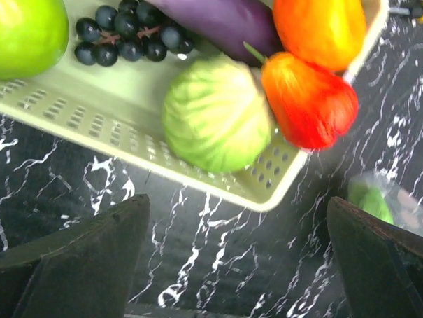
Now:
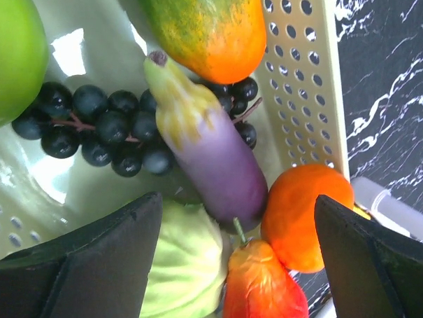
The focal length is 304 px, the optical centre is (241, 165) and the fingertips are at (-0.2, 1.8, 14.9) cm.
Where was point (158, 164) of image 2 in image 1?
[172, 37]
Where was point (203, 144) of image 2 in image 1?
out of view
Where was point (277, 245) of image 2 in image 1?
[294, 48]
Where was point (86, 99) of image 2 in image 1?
[101, 15]
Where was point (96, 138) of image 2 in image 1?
[123, 40]
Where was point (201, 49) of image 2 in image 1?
out of view
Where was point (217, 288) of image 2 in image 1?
[261, 106]
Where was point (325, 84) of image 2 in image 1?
out of view
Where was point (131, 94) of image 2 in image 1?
out of view
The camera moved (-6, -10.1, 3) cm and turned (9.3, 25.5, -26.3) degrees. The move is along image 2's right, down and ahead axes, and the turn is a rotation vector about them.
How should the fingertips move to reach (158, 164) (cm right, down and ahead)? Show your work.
Match in image 1: (172, 37)
Lens distortion: small
With the camera's turn undone = (172, 37) rotated by (-9.3, -25.5, 26.3) degrees = (85, 23)
Parallax in y = 23 - 164 = -141 px
Pixels from centre = 23 - 165 = -142 px
Depth = (focal length * move down - pixels from centre * move ahead) / parallax = (304 * (-10.1) - (-142) * 3) / (-141) = (-3070.4 - (-426)) / (-141) = -2644.4 / (-141) = 18.8 cm
Right of the camera = (x - centre x) * depth / focal length = (158 - 241) * 18.8 / 304 = -5.1 cm
Down from the camera = (y - centre y) * depth / focal length = (164 - 165) * 18.8 / 304 = -0.1 cm
Offset = (right, down, depth) - fingertips = (-5.1, -0.1, 18.8) - (-0.2, 1.8, 14.9) = (-4.9, -1.9, 3.9) cm
Between the fingers? no
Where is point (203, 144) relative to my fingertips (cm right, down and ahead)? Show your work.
Match in image 1: out of view, so can't triangulate
Depth ~ 15.7 cm
Right of the camera = (x - centre x) * depth / focal length = (203 - 241) * 15.7 / 304 = -2.0 cm
Down from the camera = (y - centre y) * depth / focal length = (144 - 165) * 15.7 / 304 = -1.1 cm
Offset = (right, down, depth) - fingertips = (-2.0, -1.1, 15.7) - (-0.2, 1.8, 14.9) = (-1.8, -2.9, 0.8) cm
Between the fingers? no
